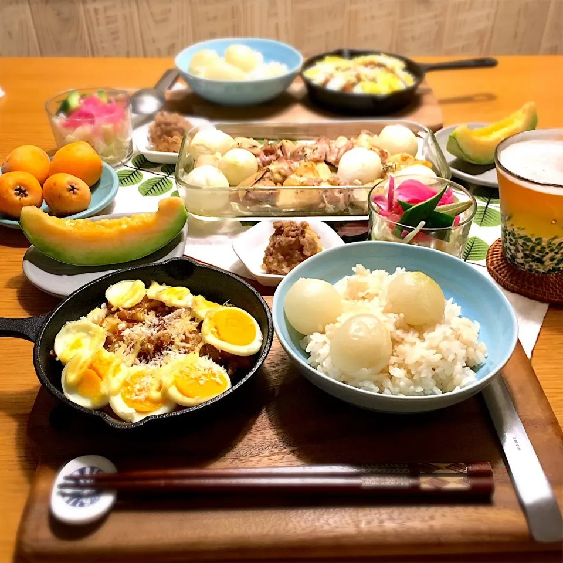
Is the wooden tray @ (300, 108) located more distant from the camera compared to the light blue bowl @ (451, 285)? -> Yes.
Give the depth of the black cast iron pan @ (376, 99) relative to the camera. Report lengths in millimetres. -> Approx. 834 millimetres.
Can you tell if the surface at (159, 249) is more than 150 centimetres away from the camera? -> No.
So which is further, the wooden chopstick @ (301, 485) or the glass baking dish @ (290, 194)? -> The glass baking dish.
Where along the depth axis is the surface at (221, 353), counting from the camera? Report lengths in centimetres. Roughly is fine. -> Approx. 53 centimetres.
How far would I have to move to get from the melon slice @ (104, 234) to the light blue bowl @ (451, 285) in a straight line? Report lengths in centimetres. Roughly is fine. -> Approx. 26 centimetres.
